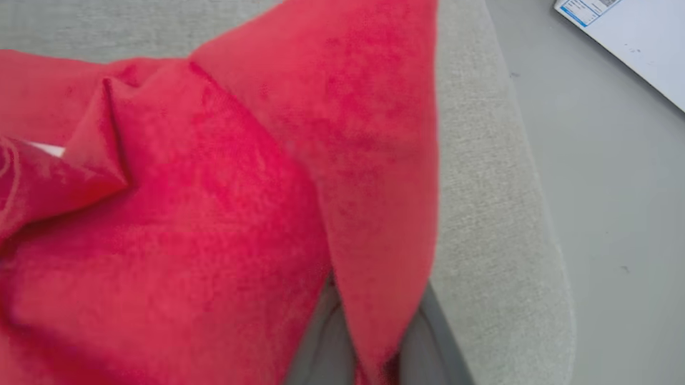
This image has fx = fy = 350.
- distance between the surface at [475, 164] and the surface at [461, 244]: 4.6 cm
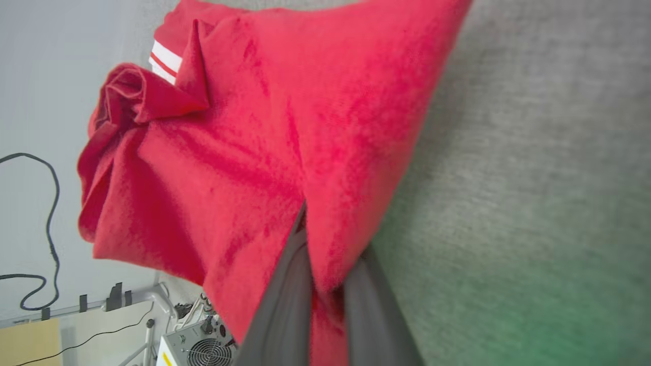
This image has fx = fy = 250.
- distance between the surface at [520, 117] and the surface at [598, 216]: 3.3 cm
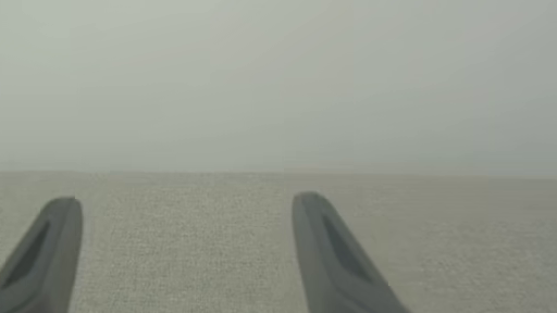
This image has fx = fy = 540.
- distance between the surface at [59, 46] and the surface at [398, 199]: 40.7 cm
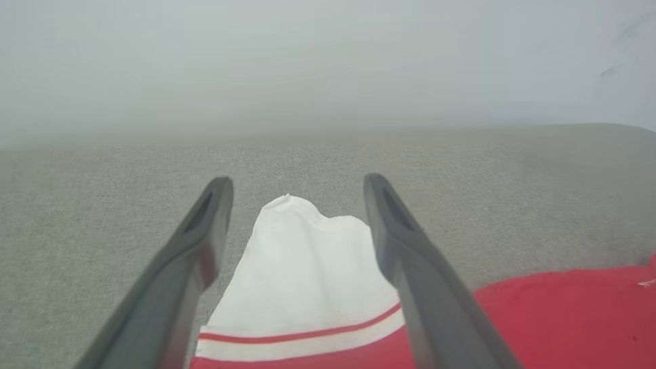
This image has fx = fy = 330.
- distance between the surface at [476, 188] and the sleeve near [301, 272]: 21.5 cm
